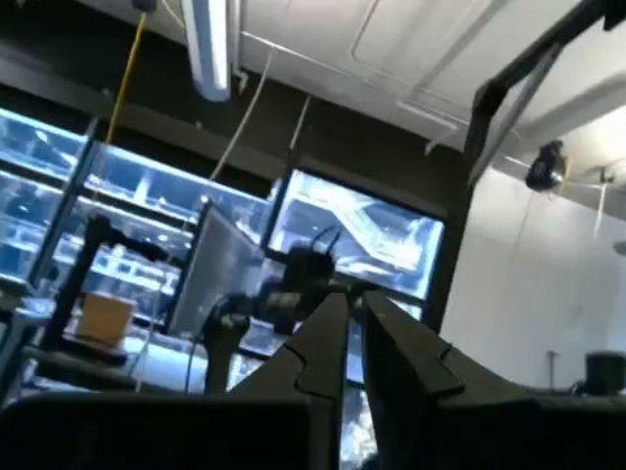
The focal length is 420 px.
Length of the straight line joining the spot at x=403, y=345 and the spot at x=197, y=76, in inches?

96.0 inches

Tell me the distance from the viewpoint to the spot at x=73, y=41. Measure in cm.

328.6 centimeters

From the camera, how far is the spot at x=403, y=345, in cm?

7.4 centimeters

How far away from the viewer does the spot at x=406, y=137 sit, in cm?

375.5 centimeters

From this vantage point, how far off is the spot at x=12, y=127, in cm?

323.9 centimeters

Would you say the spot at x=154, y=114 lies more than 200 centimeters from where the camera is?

Yes

